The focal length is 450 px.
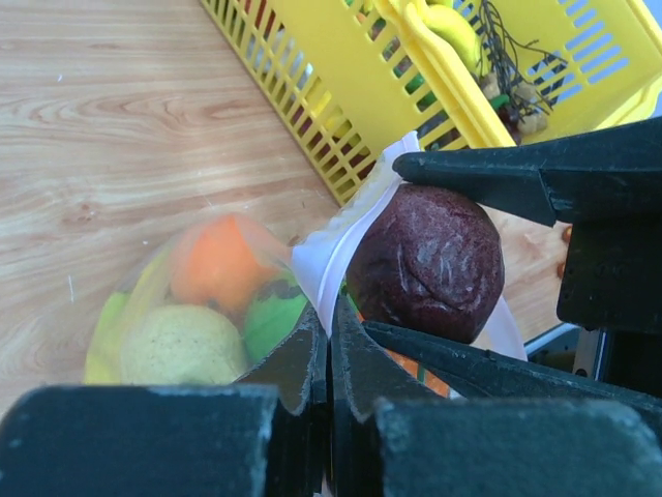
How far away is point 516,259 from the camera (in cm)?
60.8

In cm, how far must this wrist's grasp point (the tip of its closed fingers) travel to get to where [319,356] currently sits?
5.4

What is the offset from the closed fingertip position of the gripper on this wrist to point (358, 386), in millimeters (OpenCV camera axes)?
(5, 5, -71)

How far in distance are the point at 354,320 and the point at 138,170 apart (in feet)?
1.20

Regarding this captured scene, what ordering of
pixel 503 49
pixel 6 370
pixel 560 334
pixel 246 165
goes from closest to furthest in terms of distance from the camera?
pixel 6 370
pixel 246 165
pixel 503 49
pixel 560 334

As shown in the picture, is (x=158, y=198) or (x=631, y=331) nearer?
(x=631, y=331)

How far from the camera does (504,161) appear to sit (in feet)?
0.43

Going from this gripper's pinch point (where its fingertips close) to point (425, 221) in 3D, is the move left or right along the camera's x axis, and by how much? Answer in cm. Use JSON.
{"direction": "right", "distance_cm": 3.1}

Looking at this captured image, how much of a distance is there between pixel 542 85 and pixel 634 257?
18.17 inches

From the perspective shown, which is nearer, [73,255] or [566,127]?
[73,255]

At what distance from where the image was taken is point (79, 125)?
1.339 feet

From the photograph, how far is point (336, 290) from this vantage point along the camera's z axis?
0.424 ft

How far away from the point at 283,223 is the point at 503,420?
44.4 cm

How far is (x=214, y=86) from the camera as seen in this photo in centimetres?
48.1

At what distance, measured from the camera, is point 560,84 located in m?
0.52

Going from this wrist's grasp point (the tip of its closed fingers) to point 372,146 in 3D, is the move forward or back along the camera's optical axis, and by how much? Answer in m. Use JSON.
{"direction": "forward", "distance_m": 0.247}

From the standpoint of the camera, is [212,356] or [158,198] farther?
[158,198]

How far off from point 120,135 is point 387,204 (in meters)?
0.36

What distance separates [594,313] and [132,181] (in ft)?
1.28

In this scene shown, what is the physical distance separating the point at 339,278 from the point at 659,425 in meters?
0.09

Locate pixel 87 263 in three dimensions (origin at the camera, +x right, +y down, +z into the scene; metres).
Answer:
(-0.207, 0.013, 0.379)

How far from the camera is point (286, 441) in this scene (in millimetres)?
40

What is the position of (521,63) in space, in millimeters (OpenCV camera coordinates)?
(227, -220, 530)

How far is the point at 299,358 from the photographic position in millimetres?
92

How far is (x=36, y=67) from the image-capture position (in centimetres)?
40.7

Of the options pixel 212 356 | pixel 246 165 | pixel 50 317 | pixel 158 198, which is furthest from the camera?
pixel 246 165

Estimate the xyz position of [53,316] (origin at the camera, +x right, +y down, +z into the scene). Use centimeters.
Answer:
(-22.3, 5.4, 35.7)
